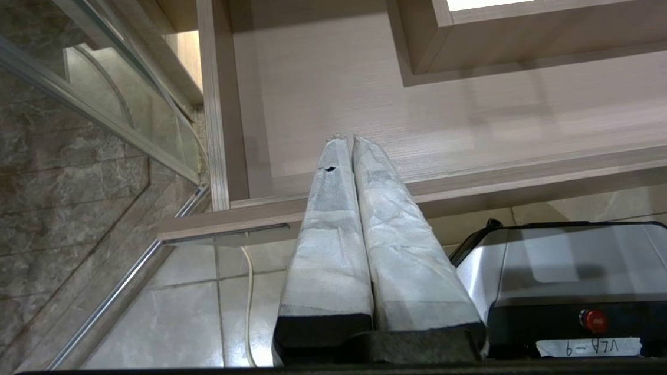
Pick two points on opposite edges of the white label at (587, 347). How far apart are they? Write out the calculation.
Physical span ≈ 12.8 cm
Opposite edges: (537, 349), (641, 346)
Span in the image = √((641 - 537)² + (349 - 346)²) = 104 px
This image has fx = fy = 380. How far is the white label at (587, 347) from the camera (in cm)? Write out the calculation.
Distance = focal length × physical span / span in the image = 380 × 12.8 / 104 = 46.8 cm
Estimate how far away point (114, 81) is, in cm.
44.5
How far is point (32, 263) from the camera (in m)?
0.718
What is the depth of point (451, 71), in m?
0.539
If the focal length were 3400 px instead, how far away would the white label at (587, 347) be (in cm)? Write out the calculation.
Distance = focal length × physical span / span in the image = 3400 × 12.8 / 104 = 418.5 cm
